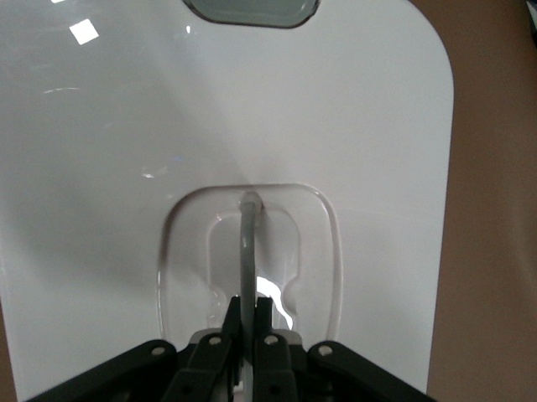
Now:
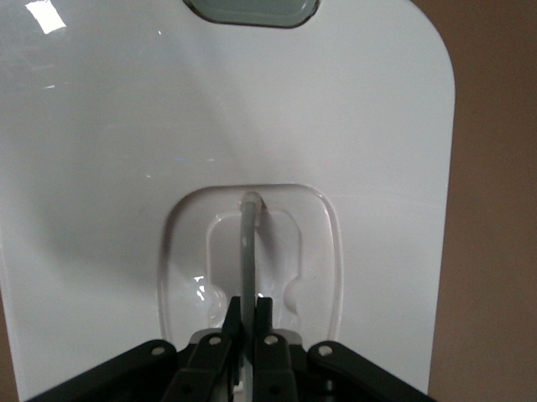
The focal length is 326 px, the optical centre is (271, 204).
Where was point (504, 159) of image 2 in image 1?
hidden
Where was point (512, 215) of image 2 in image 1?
[453, 240]
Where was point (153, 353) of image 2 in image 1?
on the gripper
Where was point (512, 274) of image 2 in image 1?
[456, 294]
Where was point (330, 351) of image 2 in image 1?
on the gripper
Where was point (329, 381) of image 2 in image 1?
on the gripper
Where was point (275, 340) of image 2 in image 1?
on the gripper
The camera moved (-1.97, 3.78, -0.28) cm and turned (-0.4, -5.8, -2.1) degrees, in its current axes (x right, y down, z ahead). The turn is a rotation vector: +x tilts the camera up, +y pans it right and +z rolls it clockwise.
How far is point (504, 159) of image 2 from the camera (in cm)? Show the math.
Same point in image 1: hidden, so can't triangulate
Estimated depth ≈ 37.6 cm
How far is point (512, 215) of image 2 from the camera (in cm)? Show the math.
Same point in image 1: (453, 240)
Lens distortion: small
Corrected for the turn = (453, 240) rotated by (0.4, 5.8, 2.1) degrees = (497, 248)
Shift in y = 248 - 215 = 33 px
Pixels from centre = 248 - 204 = 44 px
Depth = (focal length · move down - pixels from centre · move ahead) / shift = (326 · 3.78 - 44 · (-0.28)) / 33 = (1232.28 - (-12.32)) / 33 = 1244.6 / 33 = 37.7 cm
